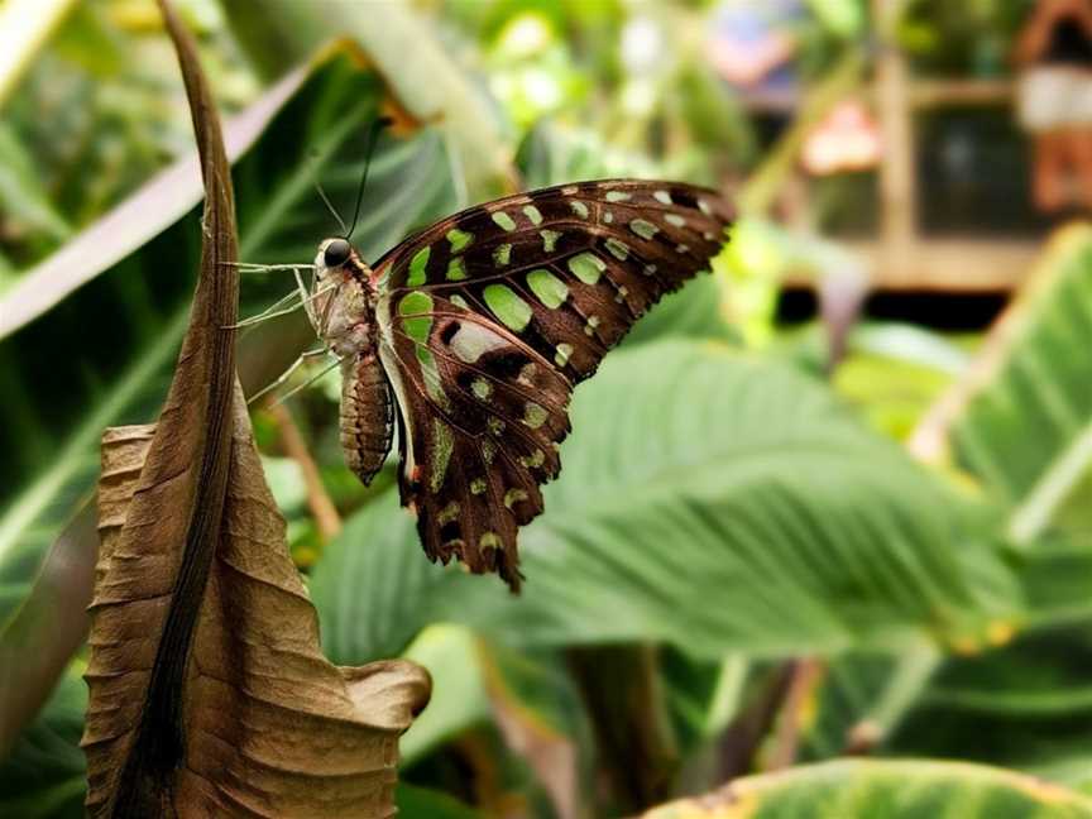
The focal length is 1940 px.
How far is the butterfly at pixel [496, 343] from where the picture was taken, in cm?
24.6 cm
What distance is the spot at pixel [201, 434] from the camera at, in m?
0.223 m
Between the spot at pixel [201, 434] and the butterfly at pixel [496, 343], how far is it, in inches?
1.7 in
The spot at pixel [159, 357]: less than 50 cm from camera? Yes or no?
yes
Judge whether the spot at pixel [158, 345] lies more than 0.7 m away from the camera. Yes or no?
no
